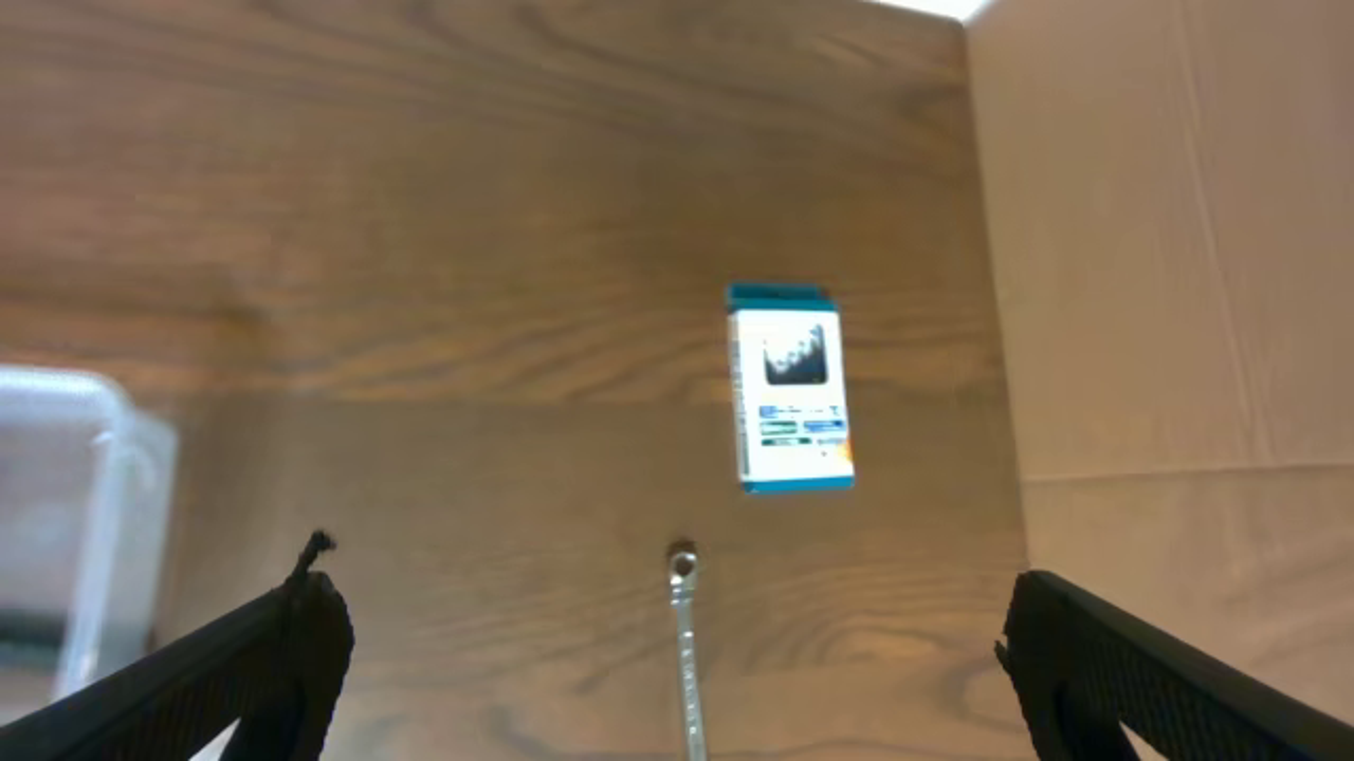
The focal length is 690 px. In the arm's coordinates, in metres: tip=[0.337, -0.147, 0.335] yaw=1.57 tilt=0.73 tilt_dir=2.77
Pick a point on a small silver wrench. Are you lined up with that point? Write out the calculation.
Small silver wrench: at (684, 557)
Where the gripper would land if lowered straight down: (499, 566)
Offset right in the picture ≈ 0.116 m
Offset up in the picture ≈ 0.005 m
Picture right, in the arm's axes = (cos(yaw), sin(yaw)) = (cos(1.57), sin(1.57)) = (0.001, 1.000)
Picture up, in the arm's axes = (-sin(yaw), cos(yaw)) = (-1.000, 0.001)
Move = offset right × picture right + offset up × picture up = 0.116 × (0.001, 1.000) + 0.005 × (-1.000, 0.001) = (-0.005, 0.116) m
Target = tip + move = (0.337, -0.147) + (-0.005, 0.116) = (0.332, -0.031) m
Distance to move = √((-0.005)² + 0.116²) = 0.116 m
Lined up (within 0.02 m)? 0.116 ≥ 0.02, so no
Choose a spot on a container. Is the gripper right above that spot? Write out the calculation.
Container: at (87, 451)
Where the gripper would land if lowered straight down: (499, 566)
Offset right in the picture ≈ -0.219 m
Offset up in the picture ≈ 0.059 m
Picture right, in the arm's axes = (cos(yaw), sin(yaw)) = (cos(1.57), sin(1.57)) = (0.001, 1.000)
Picture up, in the arm's axes = (-sin(yaw), cos(yaw)) = (-1.000, 0.001)
Move = offset right × picture right + offset up × picture up = -0.219 × (0.001, 1.000) + 0.059 × (-1.000, 0.001) = (-0.059, -0.219) m
Target = tip + move = (0.337, -0.147) + (-0.059, -0.219) = (0.278, -0.366) m
Distance to move = √((-0.059)² + (-0.219)²) = 0.227 m
Lined up (within 0.02 m)? 0.227 ≥ 0.02, so no
